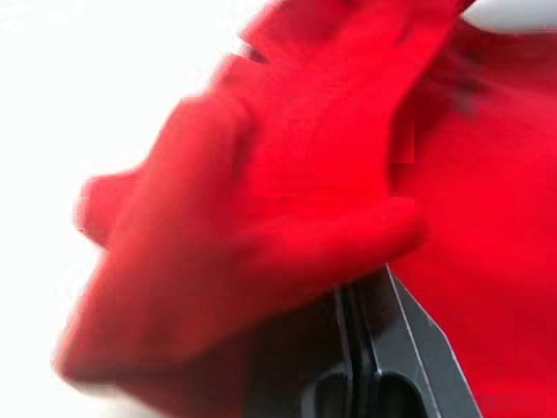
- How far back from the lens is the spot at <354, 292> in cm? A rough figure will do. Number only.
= 7
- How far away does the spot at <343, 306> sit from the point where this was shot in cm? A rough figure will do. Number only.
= 6
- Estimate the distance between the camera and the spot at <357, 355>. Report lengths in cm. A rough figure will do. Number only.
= 6
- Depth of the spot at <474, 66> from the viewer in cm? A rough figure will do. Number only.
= 16
